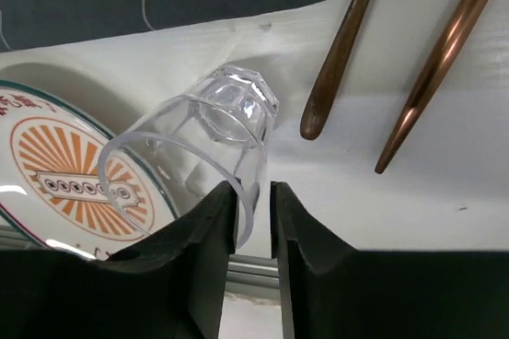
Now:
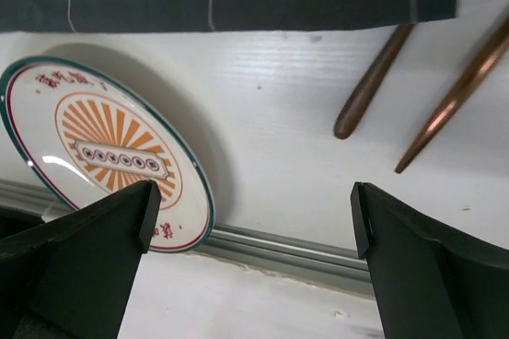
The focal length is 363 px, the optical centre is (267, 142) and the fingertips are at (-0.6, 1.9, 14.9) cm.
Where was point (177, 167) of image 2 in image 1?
[147, 192]
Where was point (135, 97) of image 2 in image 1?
[83, 116]
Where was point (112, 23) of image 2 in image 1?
[45, 35]
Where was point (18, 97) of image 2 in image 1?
out of view
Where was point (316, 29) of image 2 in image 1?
[259, 12]
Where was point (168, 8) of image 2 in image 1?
[100, 10]
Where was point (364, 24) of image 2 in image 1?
out of view
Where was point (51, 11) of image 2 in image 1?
out of view
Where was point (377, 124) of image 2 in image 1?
[349, 119]
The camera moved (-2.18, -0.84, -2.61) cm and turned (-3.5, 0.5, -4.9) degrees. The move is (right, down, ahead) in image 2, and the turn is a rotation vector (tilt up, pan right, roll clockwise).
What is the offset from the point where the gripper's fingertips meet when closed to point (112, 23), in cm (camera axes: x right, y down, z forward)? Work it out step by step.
In image 1: (45, 35)
Lens distortion: small
Without the rotation = (45, 35) rotated by (3.5, -0.5, 4.9) degrees = (47, -10)
Shift in x = 47 - 112 = -65 px
Pixels from centre = 47 - 267 = -220 px
Depth = (focal length * move right - pixels from centre * move ahead) / shift = (363 * (-2.18) - (-220) * (-2.61)) / (-65) = (-791.34 - 574.2) / (-65) = -1365.54 / (-65) = 21.0 cm
Right of the camera = (x - centre x) * depth / focal length = (112 - 267) * 21.0 / 363 = -9.0 cm
Down from the camera = (y - centre y) * depth / focal length = (23 - 142) * 21.0 / 363 = -6.9 cm
Offset = (right, down, depth) - fingertips = (-9.0, -6.9, 21.0) - (-0.6, 1.9, 14.9) = (-8.4, -8.8, 6.1) cm
Would the fingertips close on that exact spot? no
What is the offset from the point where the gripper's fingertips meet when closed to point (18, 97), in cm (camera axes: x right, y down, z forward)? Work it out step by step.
In image 1: out of view, so can't triangulate
Estimated depth ≈ 28.2 cm
Right of the camera ≈ -19.6 cm
Down from the camera ≈ -3.6 cm
Offset = (right, down, depth) - fingertips = (-19.6, -3.6, 28.2) - (-0.6, 1.9, 14.9) = (-19.0, -5.5, 13.3) cm
Would the fingertips close on that exact spot? no
